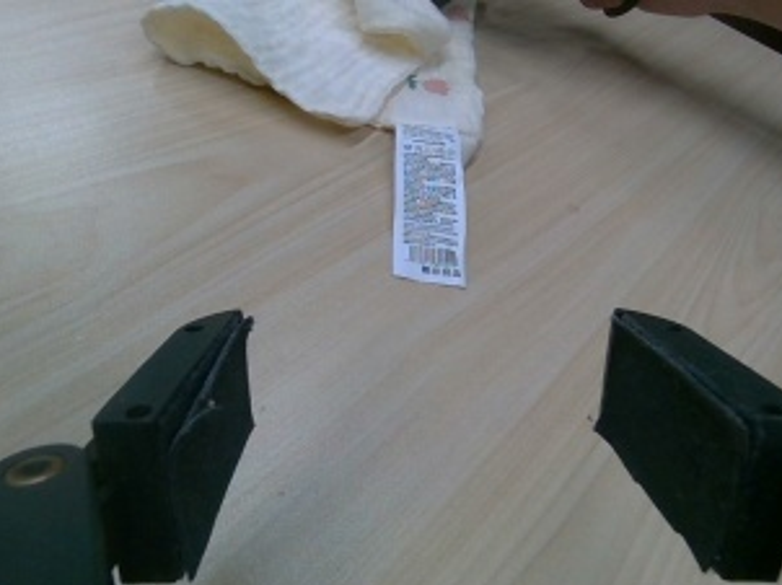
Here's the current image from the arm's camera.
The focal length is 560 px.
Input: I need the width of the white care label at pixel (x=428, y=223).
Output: 2.9 cm wide.
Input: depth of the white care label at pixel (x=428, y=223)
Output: About 21.8 cm.
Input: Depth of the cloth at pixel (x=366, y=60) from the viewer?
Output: About 27.9 cm.
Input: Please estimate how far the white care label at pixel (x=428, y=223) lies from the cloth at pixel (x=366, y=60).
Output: Close to 11.2 cm.
